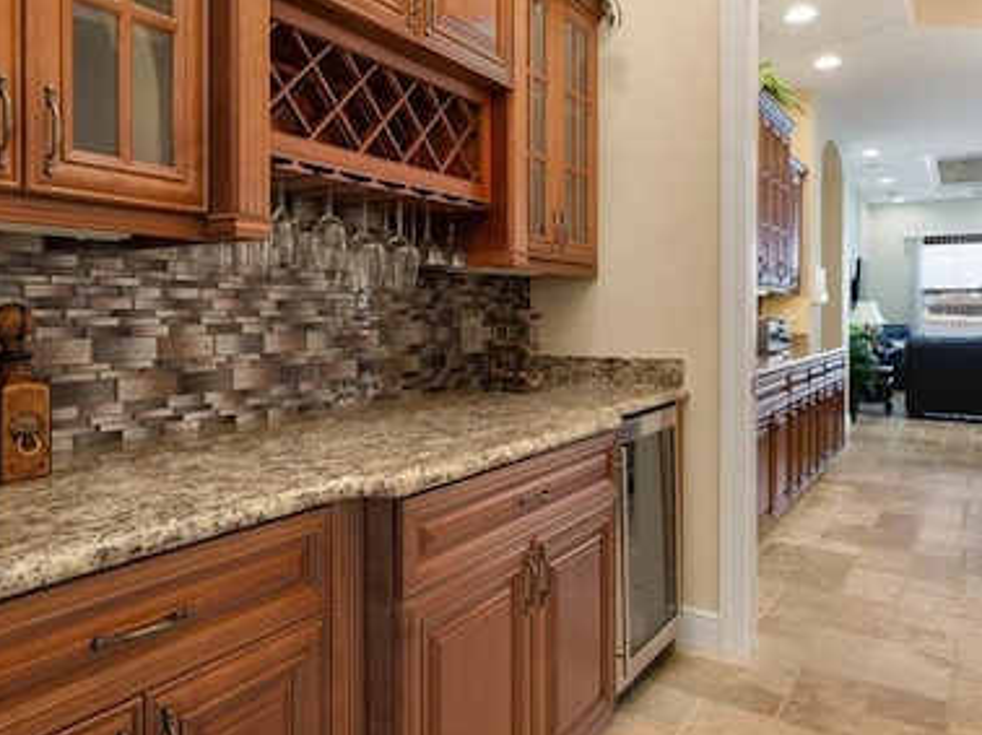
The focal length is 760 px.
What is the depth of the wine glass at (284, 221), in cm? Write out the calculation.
Opposite edges: (282, 184), (277, 267)
True span ≈ 19.5 cm
Span in the image = √((282 - 277)² + (267 - 184)²) = 83 px
Distance from the camera = focal length · true span / span in the image = 760 · 19.5 / 83 = 178.6 cm
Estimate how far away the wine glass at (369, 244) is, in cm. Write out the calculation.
Opposite edges: (367, 200), (361, 288)
True span ≈ 23.6 cm
Span in the image = √((367 - 361)² + (288 - 200)²) = 88 px
Distance from the camera = focal length · true span / span in the image = 760 · 23.6 / 88 = 203.8 cm
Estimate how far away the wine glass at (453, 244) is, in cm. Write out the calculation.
Opposite edges: (452, 213), (456, 269)
True span ≈ 16.9 cm
Span in the image = √((456 - 452)² + (269 - 213)²) = 56 px
Distance from the camera = focal length · true span / span in the image = 760 · 16.9 / 56 = 229.4 cm
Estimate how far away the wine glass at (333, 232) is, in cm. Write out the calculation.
Opposite edges: (332, 193), (332, 281)
True span ≈ 22.1 cm
Span in the image = 281 - 193 = 88 px
Distance from the camera = focal length · true span / span in the image = 760 · 22.1 / 88 = 190.9 cm
